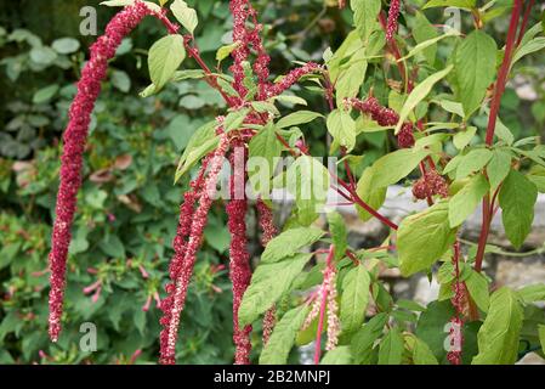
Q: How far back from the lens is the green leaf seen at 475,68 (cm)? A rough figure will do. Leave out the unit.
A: 170
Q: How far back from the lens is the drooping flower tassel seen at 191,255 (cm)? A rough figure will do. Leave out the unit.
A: 171
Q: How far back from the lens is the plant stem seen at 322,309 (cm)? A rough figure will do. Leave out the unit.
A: 157
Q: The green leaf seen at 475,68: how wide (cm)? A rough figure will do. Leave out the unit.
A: 5
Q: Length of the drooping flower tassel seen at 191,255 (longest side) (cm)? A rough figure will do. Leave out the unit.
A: 31
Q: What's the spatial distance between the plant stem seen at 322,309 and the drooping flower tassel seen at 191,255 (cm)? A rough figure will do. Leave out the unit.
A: 22
